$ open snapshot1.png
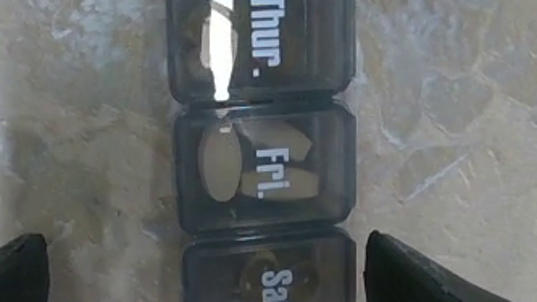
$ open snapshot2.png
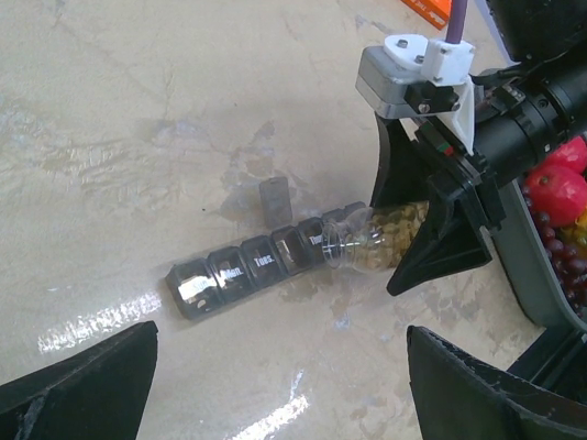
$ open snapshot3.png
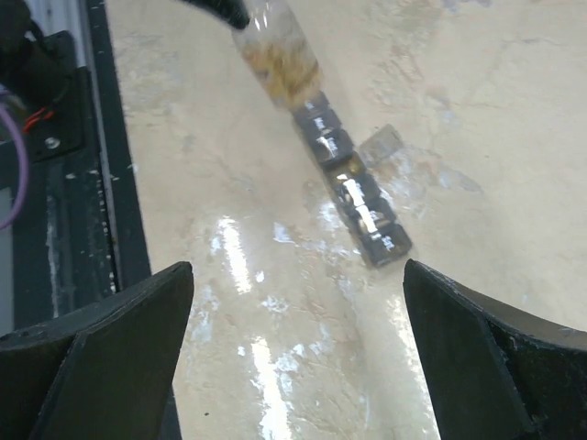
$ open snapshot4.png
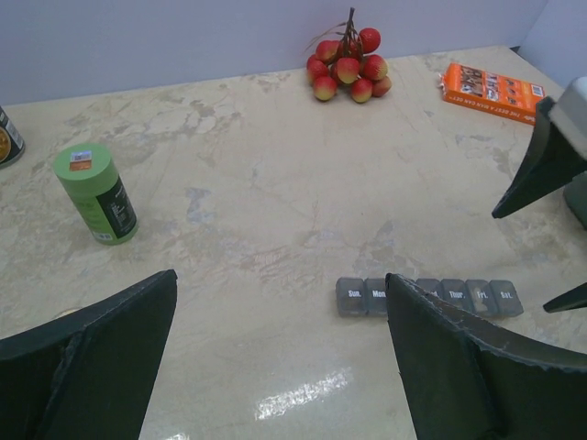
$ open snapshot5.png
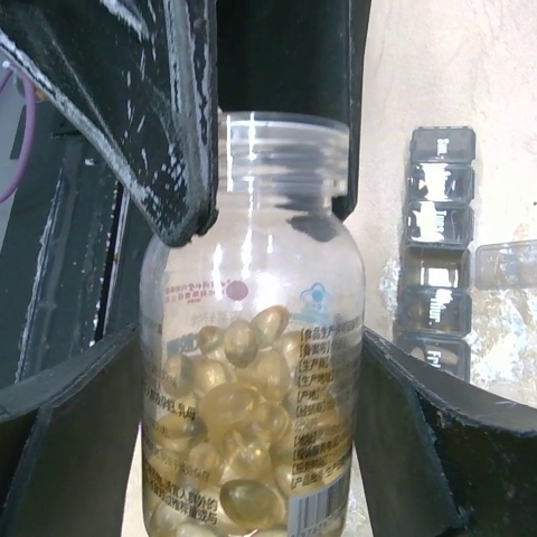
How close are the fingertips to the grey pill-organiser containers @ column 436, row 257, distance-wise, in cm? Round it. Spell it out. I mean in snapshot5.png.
Eighteen centimetres
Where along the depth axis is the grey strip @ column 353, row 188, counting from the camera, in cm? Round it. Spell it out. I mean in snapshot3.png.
Thirty-four centimetres
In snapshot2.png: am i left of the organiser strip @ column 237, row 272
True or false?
False
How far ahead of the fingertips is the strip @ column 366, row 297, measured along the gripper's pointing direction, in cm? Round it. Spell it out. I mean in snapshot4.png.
Eleven centimetres
